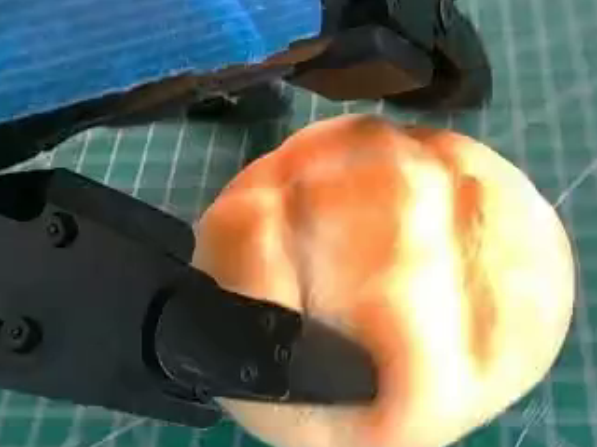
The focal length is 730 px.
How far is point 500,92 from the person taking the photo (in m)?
0.204

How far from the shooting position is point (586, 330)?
0.521ft

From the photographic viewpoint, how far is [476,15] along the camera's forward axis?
223 millimetres

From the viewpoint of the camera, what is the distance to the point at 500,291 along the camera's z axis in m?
0.127

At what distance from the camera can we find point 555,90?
0.661ft

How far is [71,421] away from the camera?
165mm

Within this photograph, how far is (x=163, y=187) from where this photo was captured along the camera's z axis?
0.201 m

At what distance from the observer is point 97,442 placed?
0.161m
